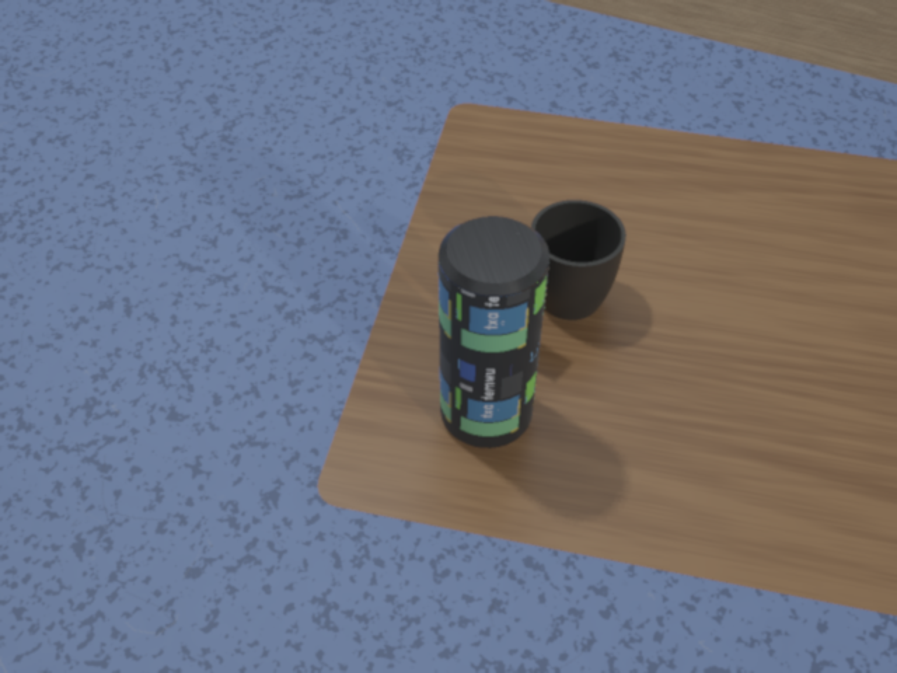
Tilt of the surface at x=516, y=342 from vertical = 0 degrees
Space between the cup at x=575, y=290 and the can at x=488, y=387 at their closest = 52 mm
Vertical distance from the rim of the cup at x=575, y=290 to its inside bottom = 53 mm
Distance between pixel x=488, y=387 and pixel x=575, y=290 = 109 mm
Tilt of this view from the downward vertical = 40 degrees
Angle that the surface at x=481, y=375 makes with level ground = 90 degrees
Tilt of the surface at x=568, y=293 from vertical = 6 degrees
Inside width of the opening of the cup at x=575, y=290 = 51 mm
